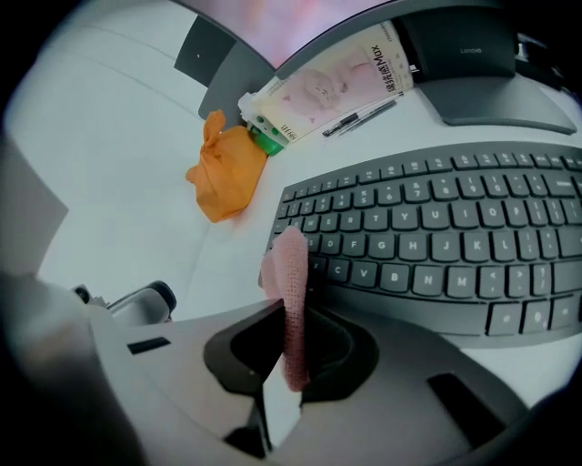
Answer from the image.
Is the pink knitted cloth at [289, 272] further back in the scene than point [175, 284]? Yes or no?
No.
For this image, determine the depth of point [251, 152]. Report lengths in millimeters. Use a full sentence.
The z-distance from the camera to point [251, 152] is 310 mm.
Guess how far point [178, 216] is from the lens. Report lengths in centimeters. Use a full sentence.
Point [178, 216] sits 46.7 cm from the camera.
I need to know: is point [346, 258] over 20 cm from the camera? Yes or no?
No.
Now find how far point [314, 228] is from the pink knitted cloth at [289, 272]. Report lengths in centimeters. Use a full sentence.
From the pink knitted cloth at [289, 272] to point [314, 228] it is 4.5 cm.
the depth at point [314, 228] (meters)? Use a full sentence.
From the viewpoint of this photo, point [314, 228] is 0.121 m away.
